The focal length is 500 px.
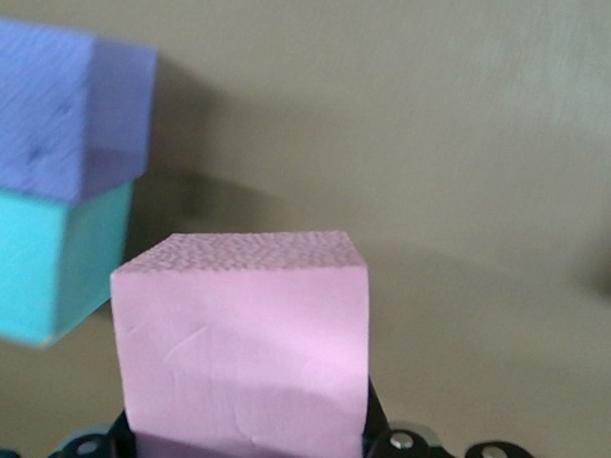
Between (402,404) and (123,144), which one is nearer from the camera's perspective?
(123,144)

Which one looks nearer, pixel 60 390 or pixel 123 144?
pixel 123 144

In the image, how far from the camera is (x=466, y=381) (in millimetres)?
249

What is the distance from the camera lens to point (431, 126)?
0.706 ft

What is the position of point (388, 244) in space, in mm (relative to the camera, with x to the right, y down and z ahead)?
(38, 7, 233)

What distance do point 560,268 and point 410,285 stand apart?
2.65 inches

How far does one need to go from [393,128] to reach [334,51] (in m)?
0.042

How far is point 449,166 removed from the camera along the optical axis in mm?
219

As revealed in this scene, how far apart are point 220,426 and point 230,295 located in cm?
3.0

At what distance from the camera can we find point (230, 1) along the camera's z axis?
208mm

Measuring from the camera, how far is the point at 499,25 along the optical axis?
0.201 m

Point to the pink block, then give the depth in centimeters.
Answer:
(240, 343), 10.6 centimeters

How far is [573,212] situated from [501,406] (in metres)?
0.102

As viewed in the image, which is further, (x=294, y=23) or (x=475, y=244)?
(x=475, y=244)

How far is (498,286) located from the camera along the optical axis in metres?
0.233

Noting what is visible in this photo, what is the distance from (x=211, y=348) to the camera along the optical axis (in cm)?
10.6

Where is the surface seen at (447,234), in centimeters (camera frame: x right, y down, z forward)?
(6.5, 0.2, 22.8)

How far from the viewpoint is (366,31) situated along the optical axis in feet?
0.678
